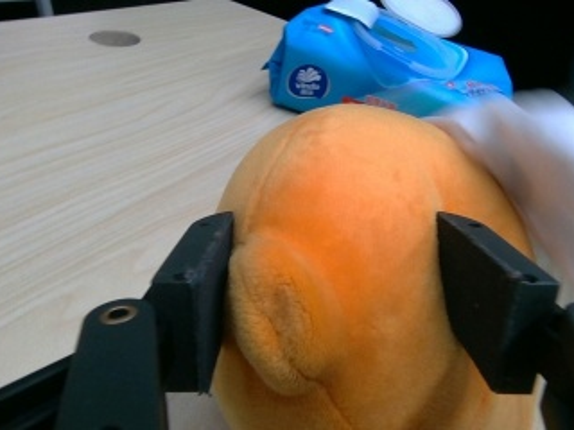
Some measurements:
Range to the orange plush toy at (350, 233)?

84 mm

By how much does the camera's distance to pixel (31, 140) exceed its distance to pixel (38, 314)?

90 mm

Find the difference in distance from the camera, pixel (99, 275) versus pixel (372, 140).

92 mm

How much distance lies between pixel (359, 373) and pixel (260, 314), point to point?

24 mm

